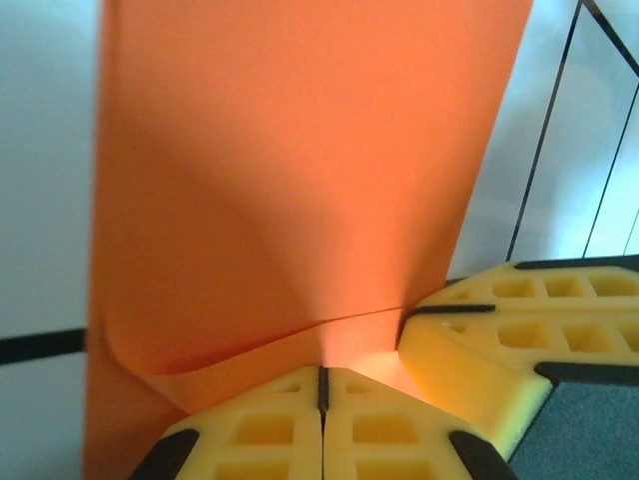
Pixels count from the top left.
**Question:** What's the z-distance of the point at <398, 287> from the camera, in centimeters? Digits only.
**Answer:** 10.8

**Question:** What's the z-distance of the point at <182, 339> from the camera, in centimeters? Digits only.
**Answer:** 6.9

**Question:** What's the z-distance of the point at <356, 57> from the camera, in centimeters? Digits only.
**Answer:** 7.7

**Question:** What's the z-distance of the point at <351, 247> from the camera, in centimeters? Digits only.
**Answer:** 9.1

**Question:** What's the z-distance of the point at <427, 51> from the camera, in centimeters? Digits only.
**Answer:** 9.0

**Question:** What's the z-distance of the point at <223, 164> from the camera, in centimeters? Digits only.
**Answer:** 6.5

